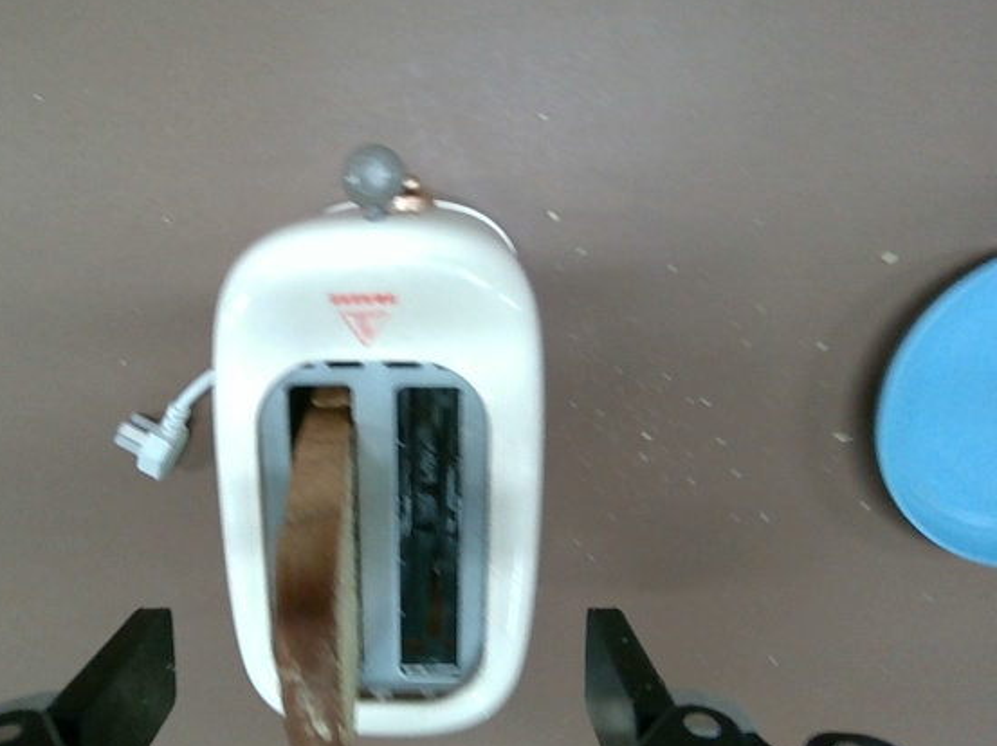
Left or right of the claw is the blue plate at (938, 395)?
right
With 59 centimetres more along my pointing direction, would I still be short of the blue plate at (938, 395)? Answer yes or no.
No.
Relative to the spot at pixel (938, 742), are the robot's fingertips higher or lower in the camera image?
Higher.
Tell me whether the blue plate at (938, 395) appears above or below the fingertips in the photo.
Above.
